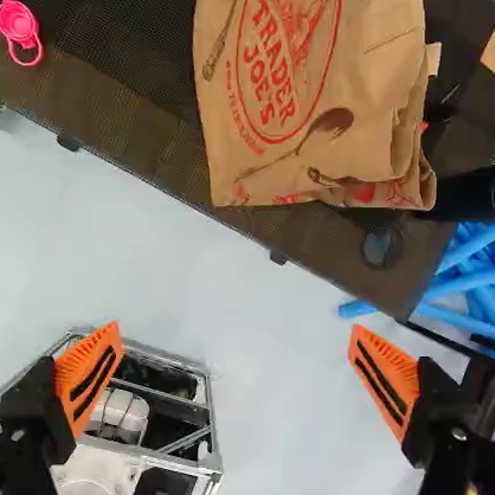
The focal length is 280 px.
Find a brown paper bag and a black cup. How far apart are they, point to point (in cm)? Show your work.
Brown paper bag: pixel (310, 63), depth ≈ 27.3 cm
Black cup: pixel (476, 188), depth ≈ 39.9 cm
Gap across the image ≈ 28.5 cm
Depth gap = 39.9 − 27.3 = 12.6 cm
Straight-line distance = √(gap across the image² + depth gap²) = √(28.5² + 12.6²) = 31.2 cm
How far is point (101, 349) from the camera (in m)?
0.15
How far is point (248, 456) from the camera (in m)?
1.27
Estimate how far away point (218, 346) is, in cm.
118.1
